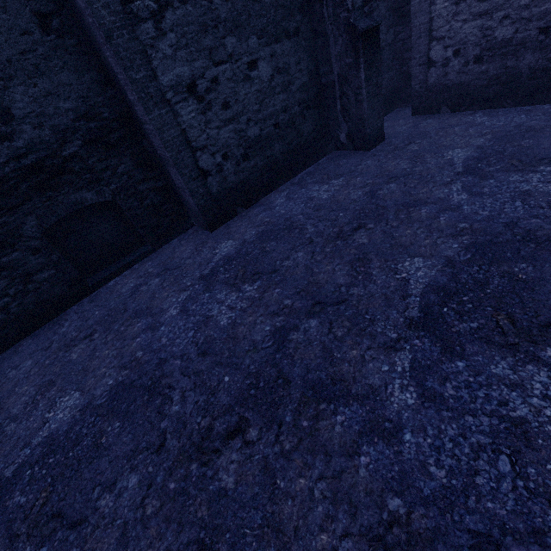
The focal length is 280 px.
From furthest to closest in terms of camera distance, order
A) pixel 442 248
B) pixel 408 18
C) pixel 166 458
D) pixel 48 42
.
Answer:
1. pixel 408 18
2. pixel 48 42
3. pixel 442 248
4. pixel 166 458

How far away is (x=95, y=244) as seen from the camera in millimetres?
5668

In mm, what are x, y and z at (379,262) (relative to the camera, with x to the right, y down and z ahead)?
(1377, -177, 3656)

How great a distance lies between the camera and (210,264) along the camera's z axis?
16.3 ft

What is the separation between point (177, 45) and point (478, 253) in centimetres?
543

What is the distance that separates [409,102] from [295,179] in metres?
4.63

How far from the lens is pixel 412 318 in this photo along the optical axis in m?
2.87

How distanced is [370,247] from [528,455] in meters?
2.66

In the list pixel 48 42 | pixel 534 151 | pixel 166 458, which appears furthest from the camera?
pixel 534 151

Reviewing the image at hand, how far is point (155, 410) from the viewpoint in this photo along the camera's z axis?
9.91 feet

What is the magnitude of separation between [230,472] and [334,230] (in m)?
3.55

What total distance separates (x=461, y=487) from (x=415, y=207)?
3.63m

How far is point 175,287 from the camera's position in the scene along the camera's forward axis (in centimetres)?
478

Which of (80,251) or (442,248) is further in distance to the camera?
(80,251)

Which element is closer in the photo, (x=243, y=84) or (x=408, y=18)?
(x=243, y=84)

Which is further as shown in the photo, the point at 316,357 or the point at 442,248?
the point at 442,248

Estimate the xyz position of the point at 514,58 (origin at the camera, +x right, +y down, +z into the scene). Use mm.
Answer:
(4749, -4321, 5477)

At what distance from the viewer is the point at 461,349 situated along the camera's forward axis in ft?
8.13

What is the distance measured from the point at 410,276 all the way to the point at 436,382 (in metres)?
1.34

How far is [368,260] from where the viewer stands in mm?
3750

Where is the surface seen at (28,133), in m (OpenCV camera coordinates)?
(-3.82, -2.20, 4.26)

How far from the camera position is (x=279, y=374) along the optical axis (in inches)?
113

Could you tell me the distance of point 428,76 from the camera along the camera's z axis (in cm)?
670
